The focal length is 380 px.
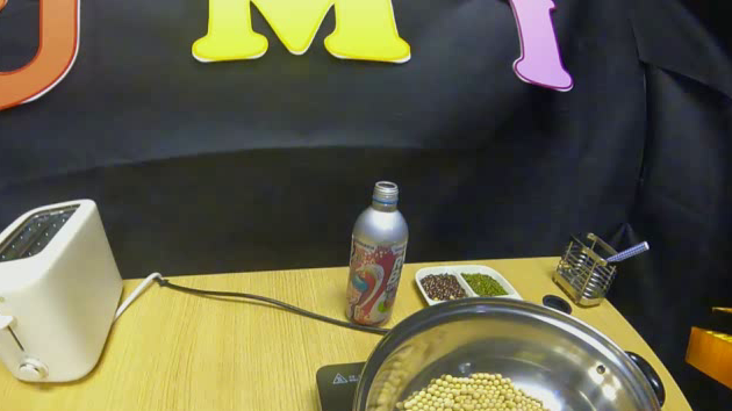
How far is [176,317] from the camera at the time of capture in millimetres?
368

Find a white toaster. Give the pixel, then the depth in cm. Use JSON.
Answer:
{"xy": [40, 288], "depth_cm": 21.4}

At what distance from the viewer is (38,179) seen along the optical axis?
410mm

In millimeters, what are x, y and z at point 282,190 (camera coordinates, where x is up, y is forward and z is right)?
(28, 574, -128)

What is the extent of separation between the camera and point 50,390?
21.7cm

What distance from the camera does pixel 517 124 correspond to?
69.9 centimetres

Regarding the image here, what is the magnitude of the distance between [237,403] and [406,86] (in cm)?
56.5

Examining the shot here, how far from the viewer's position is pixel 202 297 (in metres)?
0.41

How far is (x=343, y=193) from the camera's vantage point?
2.018 ft

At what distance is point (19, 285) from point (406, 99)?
0.59 metres

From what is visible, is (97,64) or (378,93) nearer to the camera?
(97,64)

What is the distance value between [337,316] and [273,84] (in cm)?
38.2

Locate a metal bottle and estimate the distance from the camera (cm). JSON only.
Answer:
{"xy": [377, 260], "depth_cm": 37.4}

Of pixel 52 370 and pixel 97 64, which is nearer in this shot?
pixel 52 370

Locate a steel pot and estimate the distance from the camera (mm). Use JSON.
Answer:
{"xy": [552, 357], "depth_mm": 293}

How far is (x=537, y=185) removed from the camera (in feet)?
2.54

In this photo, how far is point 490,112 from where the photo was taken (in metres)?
0.67

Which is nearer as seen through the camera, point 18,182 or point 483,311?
point 483,311

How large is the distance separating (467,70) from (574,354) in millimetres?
537

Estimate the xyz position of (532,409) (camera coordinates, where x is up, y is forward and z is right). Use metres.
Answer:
(-0.183, 0.260, 0.161)
